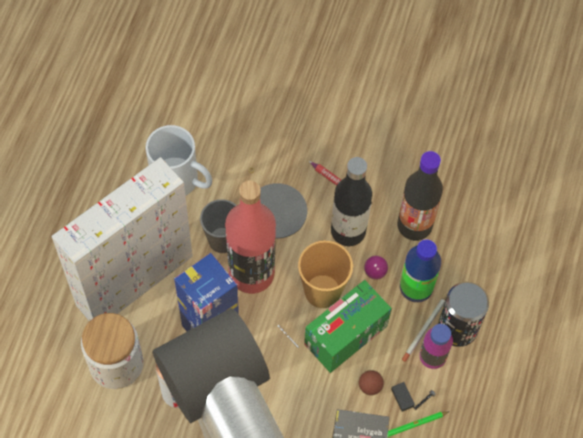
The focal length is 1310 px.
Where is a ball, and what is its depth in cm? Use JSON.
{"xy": [375, 267], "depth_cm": 210.9}
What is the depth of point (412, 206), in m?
2.068
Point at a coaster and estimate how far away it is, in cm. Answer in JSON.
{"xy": [284, 208], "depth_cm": 218.9}
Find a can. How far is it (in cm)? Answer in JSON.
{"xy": [465, 312], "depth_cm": 198.9}
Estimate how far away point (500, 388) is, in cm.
206.6
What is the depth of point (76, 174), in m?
2.214
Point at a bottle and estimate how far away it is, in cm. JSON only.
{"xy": [352, 205], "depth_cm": 203.4}
